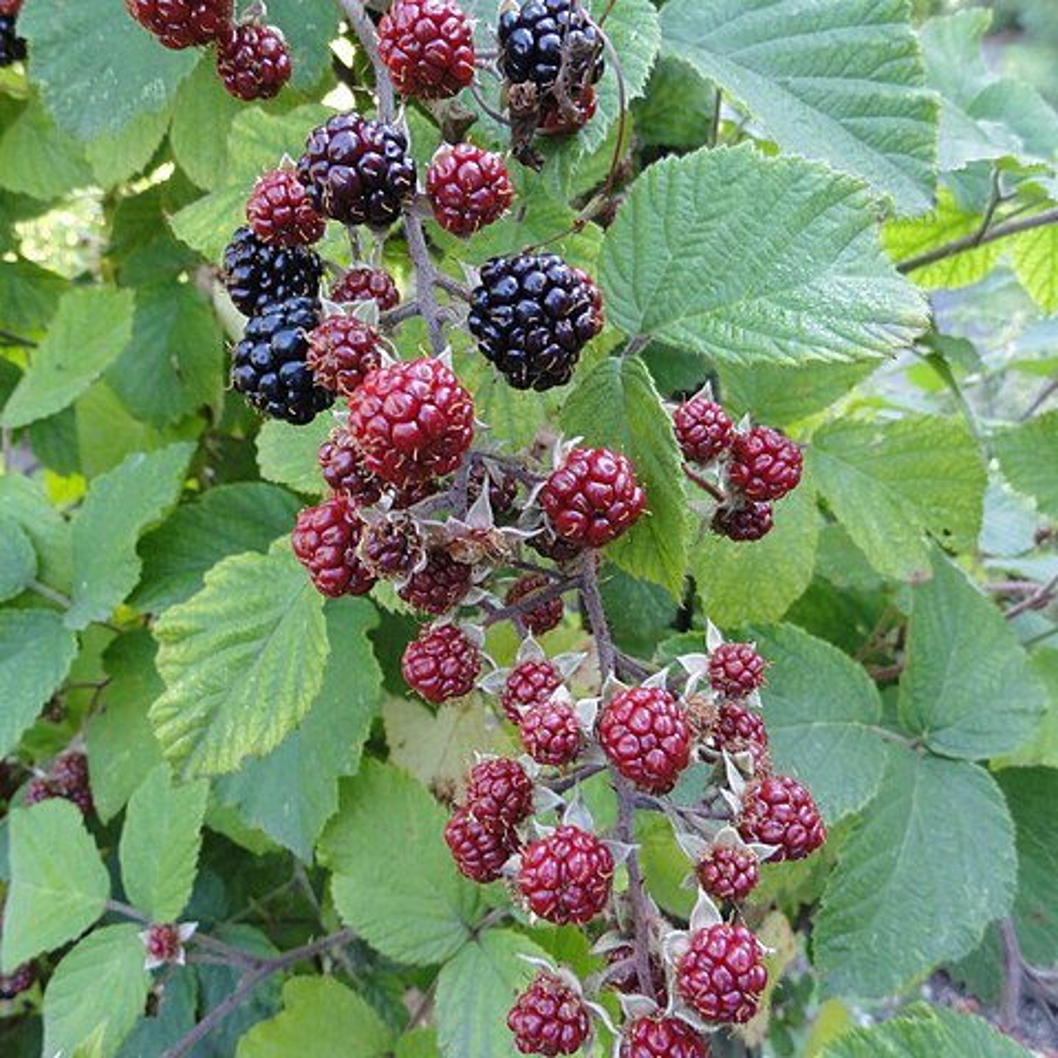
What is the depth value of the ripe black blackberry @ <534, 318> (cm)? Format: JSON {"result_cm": 22.6}
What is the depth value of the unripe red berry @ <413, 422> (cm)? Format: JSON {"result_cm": 21.1}
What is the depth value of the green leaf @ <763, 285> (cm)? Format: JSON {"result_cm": 24.7}
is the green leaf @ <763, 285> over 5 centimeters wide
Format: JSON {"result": false}
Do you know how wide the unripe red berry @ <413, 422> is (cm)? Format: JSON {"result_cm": 1.7}
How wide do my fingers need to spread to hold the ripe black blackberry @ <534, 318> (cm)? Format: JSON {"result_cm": 1.9}
